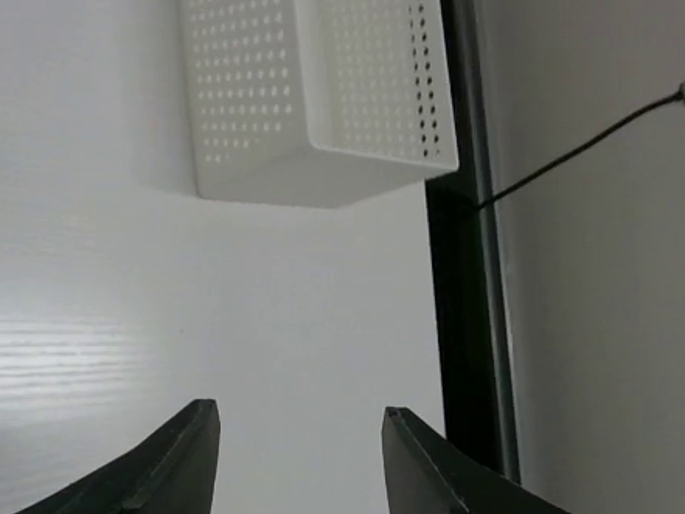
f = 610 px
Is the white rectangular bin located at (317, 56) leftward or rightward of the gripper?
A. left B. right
B.
